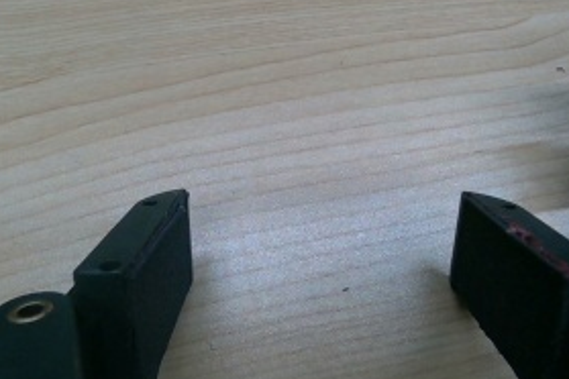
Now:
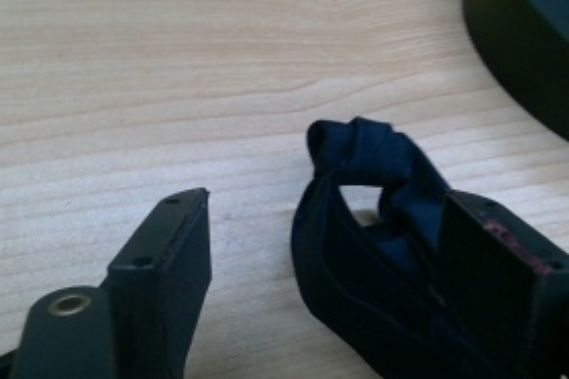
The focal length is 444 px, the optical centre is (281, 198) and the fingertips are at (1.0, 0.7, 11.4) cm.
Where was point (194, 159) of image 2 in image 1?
[426, 96]
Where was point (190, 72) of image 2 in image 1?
[396, 16]
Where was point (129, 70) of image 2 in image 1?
[334, 17]
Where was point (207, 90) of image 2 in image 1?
[418, 32]
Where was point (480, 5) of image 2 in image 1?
out of view
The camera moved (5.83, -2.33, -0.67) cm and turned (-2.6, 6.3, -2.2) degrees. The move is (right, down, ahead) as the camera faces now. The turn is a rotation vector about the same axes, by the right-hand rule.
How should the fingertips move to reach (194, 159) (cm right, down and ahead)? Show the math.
Match in image 1: (426, 96)
Lens distortion: small
With the camera's turn undone = (426, 96) rotated by (2.6, -6.3, 2.2) degrees = (379, 83)
Disparity in x = 379 − 194 = 185 px
Pixels from centre = 379 − 281 = 98 px
Depth = (focal length × move right − pixels from centre × move ahead) / disparity = (444 × 5.83 − 98 × (-0.67)) / 185 = (2588.52 − (-65.66)) / 185 = 2654.18 / 185 = 14.3 cm
Right of the camera = (x − centre x) × depth / focal length = (194 − 281) × 14.3 / 444 = -2.8 cm
Down from the camera = (y − centre y) × depth / focal length = (159 − 198) × 14.3 / 444 = -1.3 cm
Offset = (right, down, depth) − fingertips = (-2.8, -1.3, 14.3) − (1.0, 0.7, 11.4) = (-3.8, -2.0, 2.9) cm
Between the fingers? no
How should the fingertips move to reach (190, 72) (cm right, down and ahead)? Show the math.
Match in image 1: (396, 16)
Lens distortion: small
With the camera's turn undone = (396, 16) rotated by (2.6, -6.3, 2.2) degrees = (354, 0)
Disparity in x = 354 − 190 = 164 px
Pixels from centre = 354 − 281 = 73 px
Depth = (focal length × move right − pixels from centre × move ahead) / disparity = (444 × 5.83 − 73 × (-0.67)) / 164 = (2588.52 − (-48.91)) / 164 = 2637.43 / 164 = 16.1 cm
Right of the camera = (x − centre x) × depth / focal length = (190 − 281) × 16.1 / 444 = -3.3 cm
Down from the camera = (y − centre y) × depth / focal length = (72 − 198) × 16.1 / 444 = -4.6 cm
Offset = (right, down, depth) − fingertips = (-3.3, -4.6, 16.1) − (1.0, 0.7, 11.4) = (-4.3, -5.3, 4.7) cm
Between the fingers? no
